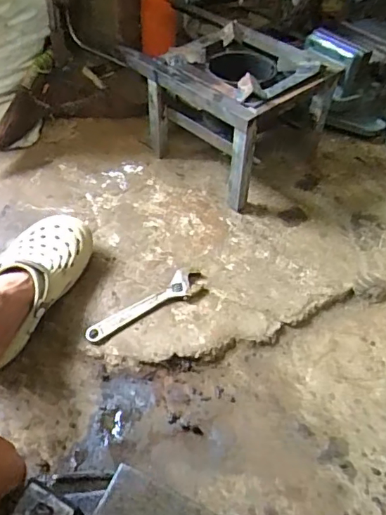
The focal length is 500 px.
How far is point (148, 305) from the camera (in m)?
0.73
